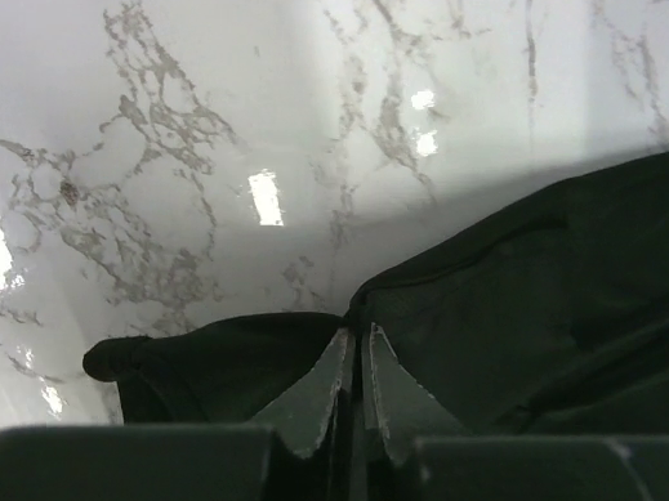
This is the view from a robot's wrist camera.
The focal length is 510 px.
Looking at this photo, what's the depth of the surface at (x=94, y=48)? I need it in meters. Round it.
0.15

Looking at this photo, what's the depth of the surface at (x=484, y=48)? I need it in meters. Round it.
0.20

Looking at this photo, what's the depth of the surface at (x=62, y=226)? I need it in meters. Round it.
0.15

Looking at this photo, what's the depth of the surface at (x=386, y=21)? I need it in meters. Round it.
0.18

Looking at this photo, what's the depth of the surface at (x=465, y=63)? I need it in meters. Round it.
0.20

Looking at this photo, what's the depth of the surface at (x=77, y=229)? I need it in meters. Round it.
0.16

